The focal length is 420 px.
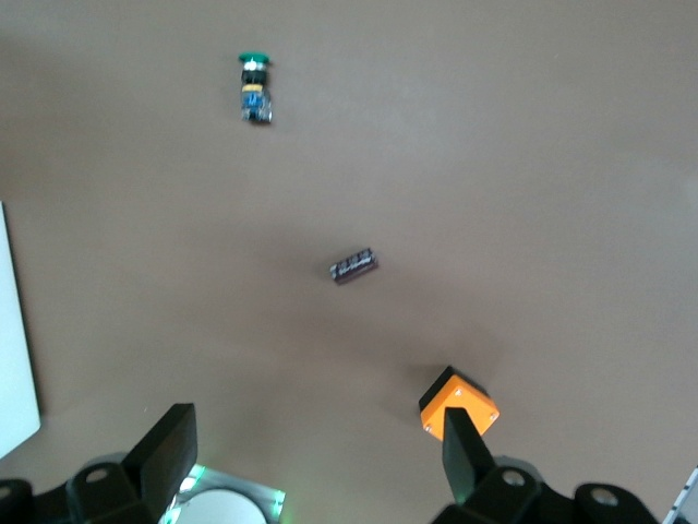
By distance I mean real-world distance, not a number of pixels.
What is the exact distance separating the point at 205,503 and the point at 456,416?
2.133ft

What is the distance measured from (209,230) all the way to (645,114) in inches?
23.27

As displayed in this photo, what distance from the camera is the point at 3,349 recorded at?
0.59 metres

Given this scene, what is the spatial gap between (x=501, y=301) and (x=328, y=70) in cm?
38.7

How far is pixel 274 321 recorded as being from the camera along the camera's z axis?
2.007ft

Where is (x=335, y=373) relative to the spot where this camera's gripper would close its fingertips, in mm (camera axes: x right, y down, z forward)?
(-14, 103, 461)

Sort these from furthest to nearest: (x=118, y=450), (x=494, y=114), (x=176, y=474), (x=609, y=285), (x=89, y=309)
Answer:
(x=118, y=450), (x=89, y=309), (x=609, y=285), (x=494, y=114), (x=176, y=474)

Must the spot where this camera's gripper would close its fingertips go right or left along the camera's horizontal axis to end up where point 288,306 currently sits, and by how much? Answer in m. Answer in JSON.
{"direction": "left", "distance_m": 0.080}

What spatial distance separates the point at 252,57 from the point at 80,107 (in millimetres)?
252

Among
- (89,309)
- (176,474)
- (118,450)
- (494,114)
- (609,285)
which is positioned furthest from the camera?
(118,450)

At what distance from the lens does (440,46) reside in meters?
0.52

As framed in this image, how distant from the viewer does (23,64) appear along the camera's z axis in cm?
55.1

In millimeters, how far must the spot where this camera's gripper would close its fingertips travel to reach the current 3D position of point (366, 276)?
431

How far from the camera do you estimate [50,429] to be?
2.189 feet

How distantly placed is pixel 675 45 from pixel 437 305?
43.4 centimetres

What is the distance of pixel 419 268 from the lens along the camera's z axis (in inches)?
23.06

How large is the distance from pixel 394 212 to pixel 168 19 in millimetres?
380

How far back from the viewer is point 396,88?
21.15 inches

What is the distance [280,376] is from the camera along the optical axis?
24.78 inches

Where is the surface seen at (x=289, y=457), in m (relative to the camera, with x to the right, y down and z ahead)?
(-0.098, 0.304, 0.658)

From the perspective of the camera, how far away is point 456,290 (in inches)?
23.24

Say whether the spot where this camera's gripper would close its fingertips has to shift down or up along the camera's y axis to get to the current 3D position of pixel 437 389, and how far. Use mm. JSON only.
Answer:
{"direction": "down", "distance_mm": 118}

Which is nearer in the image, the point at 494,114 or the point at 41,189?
the point at 494,114

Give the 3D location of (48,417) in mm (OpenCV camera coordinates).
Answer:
(-481, 244, 663)

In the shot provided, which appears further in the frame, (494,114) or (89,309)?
(89,309)

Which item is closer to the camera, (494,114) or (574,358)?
(494,114)

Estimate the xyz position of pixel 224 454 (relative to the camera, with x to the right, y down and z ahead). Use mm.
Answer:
(-202, 301, 663)
